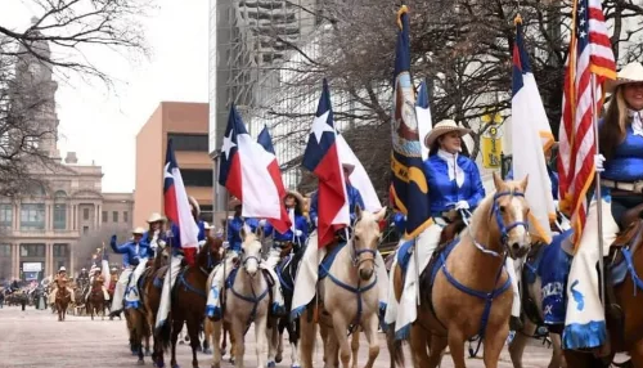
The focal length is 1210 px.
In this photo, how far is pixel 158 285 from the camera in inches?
811

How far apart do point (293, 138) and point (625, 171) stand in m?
35.2

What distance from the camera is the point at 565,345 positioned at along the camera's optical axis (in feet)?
27.9

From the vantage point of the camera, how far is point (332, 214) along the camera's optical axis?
1496 cm

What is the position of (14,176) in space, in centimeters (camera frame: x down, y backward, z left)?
(-23, -4053, 1007)

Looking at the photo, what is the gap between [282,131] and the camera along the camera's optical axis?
59925mm

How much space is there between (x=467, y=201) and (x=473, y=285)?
1368 millimetres

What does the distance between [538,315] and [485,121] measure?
81.4 feet

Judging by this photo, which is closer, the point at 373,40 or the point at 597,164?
the point at 597,164

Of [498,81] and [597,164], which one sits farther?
[498,81]

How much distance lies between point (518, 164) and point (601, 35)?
1.67 meters

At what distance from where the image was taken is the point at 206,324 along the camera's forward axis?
21720mm

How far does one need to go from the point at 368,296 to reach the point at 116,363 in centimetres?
963

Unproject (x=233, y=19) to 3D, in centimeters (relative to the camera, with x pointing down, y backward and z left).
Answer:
(-1063, -7909, 569)

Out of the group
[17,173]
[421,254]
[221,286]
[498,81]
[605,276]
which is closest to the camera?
[605,276]

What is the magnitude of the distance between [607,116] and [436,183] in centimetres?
311

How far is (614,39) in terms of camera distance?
2672 cm

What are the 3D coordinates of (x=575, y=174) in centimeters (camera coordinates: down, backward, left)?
(-7, -908, -193)

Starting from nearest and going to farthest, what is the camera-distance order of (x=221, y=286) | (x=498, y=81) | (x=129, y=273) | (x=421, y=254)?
(x=421, y=254) → (x=221, y=286) → (x=129, y=273) → (x=498, y=81)

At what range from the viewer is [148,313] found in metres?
21.6

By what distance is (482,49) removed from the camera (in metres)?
26.9

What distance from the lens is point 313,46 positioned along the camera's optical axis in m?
43.0

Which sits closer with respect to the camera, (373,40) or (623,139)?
(623,139)
